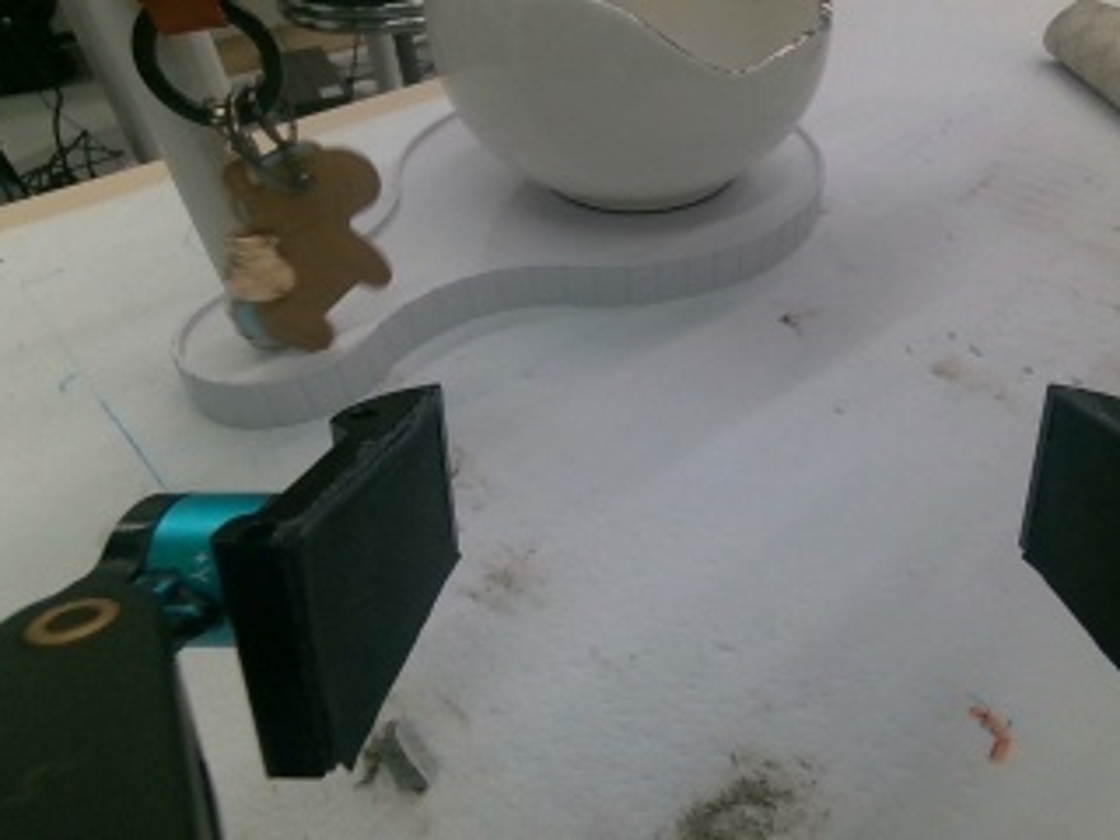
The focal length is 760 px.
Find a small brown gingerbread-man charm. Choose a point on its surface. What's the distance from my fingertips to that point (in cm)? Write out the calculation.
Where the fingertips would meet: pixel (741, 463), depth ≈ 11.2 cm
Small brown gingerbread-man charm: pixel (302, 257), depth ≈ 19.8 cm
Ahead = object depth − fingertip depth = 19.8 − 11.2 = 8.6 cm
Right of the fingertips ≈ -10.7 cm
Down from the fingertips ≈ -4.9 cm
Distance = √(ahead² + right² + down²) = √(8.6² + (-10.7)² + (-4.9)²) = 14.6 cm
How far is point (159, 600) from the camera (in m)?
0.069
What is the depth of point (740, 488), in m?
0.190
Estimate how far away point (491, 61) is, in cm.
21.8
